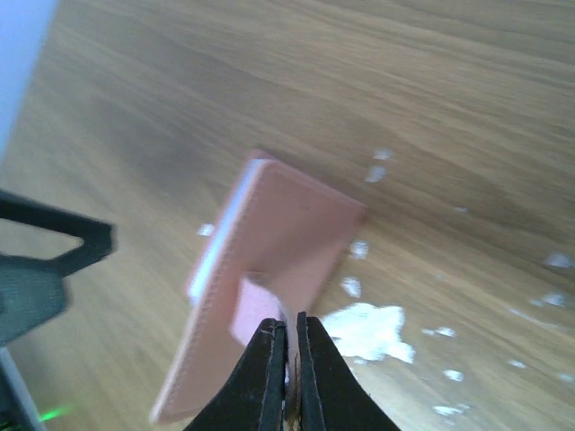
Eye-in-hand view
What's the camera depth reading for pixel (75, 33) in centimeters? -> That's 36.8 cm.
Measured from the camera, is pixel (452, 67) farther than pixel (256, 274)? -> yes
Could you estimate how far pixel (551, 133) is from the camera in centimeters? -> That's 14.3 cm.
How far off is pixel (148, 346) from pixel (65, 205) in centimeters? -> Just about 17.6 cm.
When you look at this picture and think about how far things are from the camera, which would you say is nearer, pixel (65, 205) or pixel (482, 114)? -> Closer: pixel (482, 114)
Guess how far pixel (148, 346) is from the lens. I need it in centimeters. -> 25.1 cm.
